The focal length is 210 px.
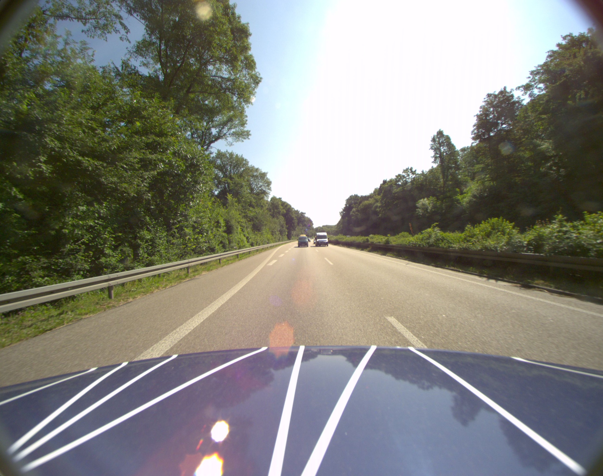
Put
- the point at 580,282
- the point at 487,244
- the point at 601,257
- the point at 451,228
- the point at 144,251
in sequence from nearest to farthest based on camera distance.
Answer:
1. the point at 601,257
2. the point at 580,282
3. the point at 487,244
4. the point at 144,251
5. the point at 451,228

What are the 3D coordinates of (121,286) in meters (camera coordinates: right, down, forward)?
(-5.12, 1.30, 5.99)

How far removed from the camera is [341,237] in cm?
4199

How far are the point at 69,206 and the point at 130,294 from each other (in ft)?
11.4

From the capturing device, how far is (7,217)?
5.01 m

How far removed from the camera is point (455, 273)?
8555 mm

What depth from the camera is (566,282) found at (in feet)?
18.7

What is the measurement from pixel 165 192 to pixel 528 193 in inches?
1341

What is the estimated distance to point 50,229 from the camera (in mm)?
5826

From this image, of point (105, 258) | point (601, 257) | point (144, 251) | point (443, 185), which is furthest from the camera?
point (443, 185)

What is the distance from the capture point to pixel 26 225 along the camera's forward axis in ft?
19.0

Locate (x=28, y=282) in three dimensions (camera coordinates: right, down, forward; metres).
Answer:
(-6.93, 1.05, 5.36)

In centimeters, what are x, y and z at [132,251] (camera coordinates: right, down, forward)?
(-732, 48, 908)

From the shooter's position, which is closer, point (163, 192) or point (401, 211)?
point (163, 192)

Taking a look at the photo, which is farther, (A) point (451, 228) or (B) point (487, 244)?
(A) point (451, 228)

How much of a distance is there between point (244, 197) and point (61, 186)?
1312 inches

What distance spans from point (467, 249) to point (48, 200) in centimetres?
1478

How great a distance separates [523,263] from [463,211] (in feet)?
103

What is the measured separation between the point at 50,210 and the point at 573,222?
35.9 m

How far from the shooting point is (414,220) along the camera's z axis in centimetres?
4719

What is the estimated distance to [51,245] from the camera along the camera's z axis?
6198 mm

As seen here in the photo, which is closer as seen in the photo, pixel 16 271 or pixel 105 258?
pixel 16 271

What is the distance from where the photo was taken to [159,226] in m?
10.3
